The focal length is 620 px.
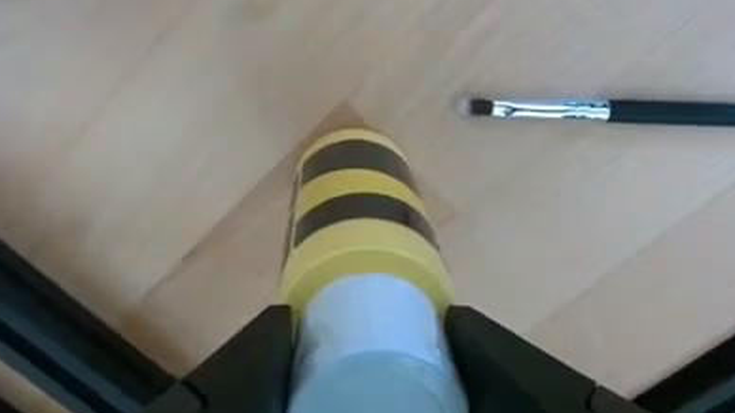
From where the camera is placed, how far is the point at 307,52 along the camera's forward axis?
165mm

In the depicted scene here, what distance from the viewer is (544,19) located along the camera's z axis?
164 mm

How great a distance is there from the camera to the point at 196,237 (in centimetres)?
18.4

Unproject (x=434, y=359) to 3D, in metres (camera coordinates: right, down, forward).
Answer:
(0.009, 0.022, 0.088)

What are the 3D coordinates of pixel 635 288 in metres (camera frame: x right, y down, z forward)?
(0.081, 0.025, 0.195)

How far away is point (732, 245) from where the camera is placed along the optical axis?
190 mm

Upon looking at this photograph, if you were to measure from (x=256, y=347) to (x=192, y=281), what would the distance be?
11.4cm

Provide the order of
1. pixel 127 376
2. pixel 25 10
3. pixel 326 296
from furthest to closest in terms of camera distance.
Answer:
pixel 127 376 > pixel 25 10 > pixel 326 296

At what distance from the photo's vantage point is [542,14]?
16.3cm

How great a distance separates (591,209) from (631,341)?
50 mm

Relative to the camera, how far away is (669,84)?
0.17 meters

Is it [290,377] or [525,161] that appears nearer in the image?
[290,377]

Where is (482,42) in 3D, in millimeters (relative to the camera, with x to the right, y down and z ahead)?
(29, -43, 166)

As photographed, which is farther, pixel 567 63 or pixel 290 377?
pixel 567 63

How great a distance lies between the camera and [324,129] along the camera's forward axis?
17.3cm

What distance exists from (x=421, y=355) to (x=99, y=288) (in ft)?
0.46

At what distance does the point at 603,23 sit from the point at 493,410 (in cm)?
12.0

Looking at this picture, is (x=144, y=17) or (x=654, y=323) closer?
(x=144, y=17)

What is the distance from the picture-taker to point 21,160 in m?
0.17

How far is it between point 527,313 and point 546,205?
0.04 meters

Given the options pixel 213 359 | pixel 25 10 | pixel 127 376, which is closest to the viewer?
pixel 213 359

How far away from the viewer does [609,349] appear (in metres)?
0.20
